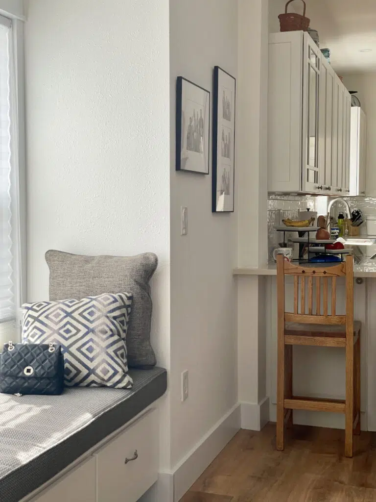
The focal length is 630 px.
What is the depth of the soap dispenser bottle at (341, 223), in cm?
704.3
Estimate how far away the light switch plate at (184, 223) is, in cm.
265.9
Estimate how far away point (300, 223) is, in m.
4.21
